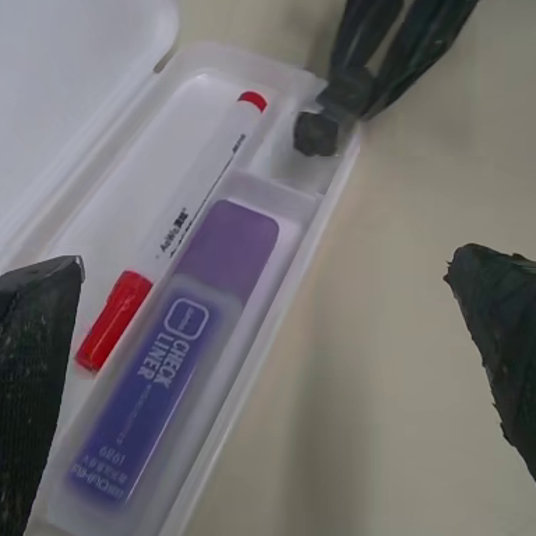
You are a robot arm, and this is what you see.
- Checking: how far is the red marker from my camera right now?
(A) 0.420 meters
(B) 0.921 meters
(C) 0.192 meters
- (C) 0.192 meters
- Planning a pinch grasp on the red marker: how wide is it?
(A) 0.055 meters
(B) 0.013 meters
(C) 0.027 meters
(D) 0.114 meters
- (B) 0.013 meters
